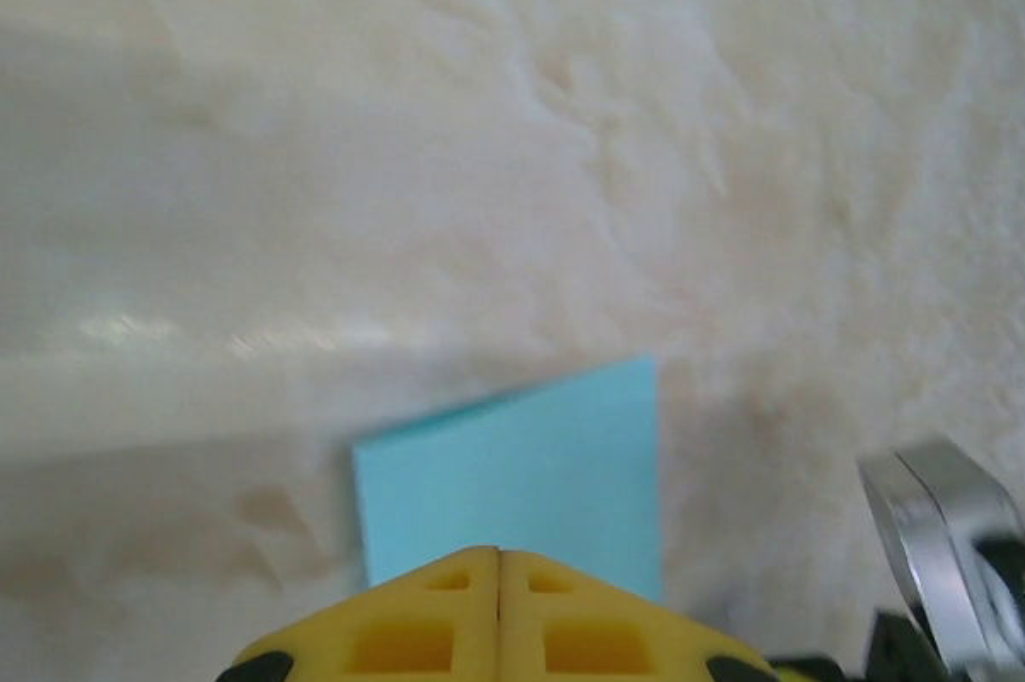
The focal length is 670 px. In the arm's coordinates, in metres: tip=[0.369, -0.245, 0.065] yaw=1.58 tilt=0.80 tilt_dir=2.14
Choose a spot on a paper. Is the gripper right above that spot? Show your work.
Paper: at (544, 469)
Spot straight below the gripper: (331, 500)
Error right in the image ≈ 0.057 m
Error up in the image ≈ -0.003 m
Image right, in the arm's axes = (cos(yaw), sin(yaw)) = (cos(1.58), sin(1.58)) = (-0.009, 1.000)
Image up, in the arm's axes = (-sin(yaw), cos(yaw)) = (-1.000, -0.009)
Move = error right × image right + error up × image up = 0.057 × (-0.009, 1.000) + (-0.003) × (-1.000, -0.009) = (0.002, 0.057) m
New position = tip + move = (0.369, -0.245) + (0.002, 0.057) = (0.371, -0.188) m
Length of the move = √(0.002² + 0.057²) = 0.057 m
Lined up (within 0.02 m)? 0.057 ≥ 0.02, so no
